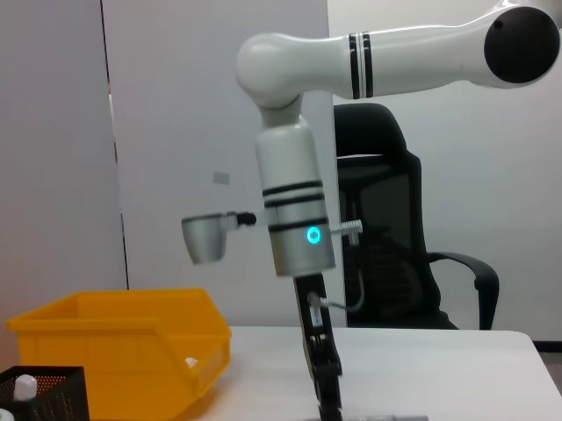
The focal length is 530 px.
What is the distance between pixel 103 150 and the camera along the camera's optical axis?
93.5cm

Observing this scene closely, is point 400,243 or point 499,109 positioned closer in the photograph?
point 400,243

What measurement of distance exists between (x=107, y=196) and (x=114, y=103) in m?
0.170

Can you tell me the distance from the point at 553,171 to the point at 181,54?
6.943ft

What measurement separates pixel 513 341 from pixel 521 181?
195.6 centimetres

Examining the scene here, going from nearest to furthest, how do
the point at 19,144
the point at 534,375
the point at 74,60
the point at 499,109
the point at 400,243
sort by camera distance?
the point at 534,375, the point at 19,144, the point at 74,60, the point at 400,243, the point at 499,109

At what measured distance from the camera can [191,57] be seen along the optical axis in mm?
933

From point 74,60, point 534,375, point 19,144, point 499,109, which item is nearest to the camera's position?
point 534,375

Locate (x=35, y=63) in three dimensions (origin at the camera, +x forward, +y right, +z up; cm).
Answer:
(76.0, -33.7, 21.1)

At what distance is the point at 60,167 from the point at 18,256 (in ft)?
0.537

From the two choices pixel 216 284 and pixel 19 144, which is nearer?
pixel 19 144

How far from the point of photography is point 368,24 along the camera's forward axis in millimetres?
2482

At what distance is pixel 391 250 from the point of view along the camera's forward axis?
75.94 inches

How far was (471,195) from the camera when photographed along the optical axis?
256.5cm

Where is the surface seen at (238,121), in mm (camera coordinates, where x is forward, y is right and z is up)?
(927, -63, 159)

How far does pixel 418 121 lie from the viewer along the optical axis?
8.449ft

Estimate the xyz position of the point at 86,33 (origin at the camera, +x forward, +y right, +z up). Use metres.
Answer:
(0.904, -0.315, 0.300)

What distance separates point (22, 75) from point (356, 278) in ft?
4.744

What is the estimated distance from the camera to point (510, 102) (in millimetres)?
2488

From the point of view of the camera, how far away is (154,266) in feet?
3.205

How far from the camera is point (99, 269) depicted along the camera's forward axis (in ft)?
2.941

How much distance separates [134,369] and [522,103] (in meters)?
2.395

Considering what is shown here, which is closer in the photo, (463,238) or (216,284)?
(216,284)
